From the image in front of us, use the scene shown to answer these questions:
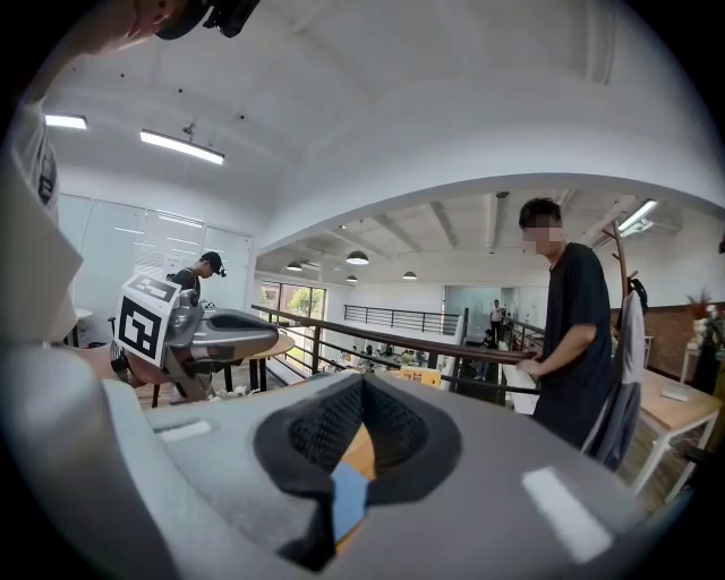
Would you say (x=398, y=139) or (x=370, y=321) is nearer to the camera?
(x=398, y=139)

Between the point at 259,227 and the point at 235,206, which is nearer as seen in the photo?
the point at 235,206

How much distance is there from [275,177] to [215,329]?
3.848 meters

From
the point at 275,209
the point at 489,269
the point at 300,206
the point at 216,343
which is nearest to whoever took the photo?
the point at 216,343

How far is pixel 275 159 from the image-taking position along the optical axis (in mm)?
2344

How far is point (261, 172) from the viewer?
2620 millimetres

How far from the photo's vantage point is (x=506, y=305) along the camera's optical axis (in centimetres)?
487.3

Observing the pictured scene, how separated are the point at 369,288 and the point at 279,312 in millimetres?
5529

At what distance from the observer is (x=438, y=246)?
19.069 ft

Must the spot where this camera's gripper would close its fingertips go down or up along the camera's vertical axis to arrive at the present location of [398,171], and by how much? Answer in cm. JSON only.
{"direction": "up", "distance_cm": 114.0}

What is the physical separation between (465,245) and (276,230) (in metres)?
5.754

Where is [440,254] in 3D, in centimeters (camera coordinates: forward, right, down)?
(604.1, 282.6, -129.9)

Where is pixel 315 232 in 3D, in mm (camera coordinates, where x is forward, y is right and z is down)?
(2267, -689, -784)

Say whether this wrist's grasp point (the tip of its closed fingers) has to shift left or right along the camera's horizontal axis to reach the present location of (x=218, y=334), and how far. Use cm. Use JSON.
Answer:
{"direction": "left", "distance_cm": 16.6}

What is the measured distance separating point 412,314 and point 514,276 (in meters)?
3.892

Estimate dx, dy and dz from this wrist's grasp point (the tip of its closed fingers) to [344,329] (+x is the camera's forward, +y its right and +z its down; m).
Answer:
(1.493, -0.183, 0.332)

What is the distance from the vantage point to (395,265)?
6.833 m

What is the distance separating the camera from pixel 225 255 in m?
2.643

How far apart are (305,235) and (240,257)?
5.348 feet

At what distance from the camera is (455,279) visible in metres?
5.686

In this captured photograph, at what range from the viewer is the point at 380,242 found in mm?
5880

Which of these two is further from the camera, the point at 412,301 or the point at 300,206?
the point at 412,301

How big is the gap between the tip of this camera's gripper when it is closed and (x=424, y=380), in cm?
64.1

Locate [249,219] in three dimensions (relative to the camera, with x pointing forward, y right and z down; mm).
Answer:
(2909, -2310, -1401)

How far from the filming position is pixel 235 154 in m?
2.008

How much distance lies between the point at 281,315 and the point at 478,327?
6128 millimetres

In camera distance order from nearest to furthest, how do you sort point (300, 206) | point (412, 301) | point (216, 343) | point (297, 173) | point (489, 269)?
1. point (216, 343)
2. point (300, 206)
3. point (297, 173)
4. point (489, 269)
5. point (412, 301)
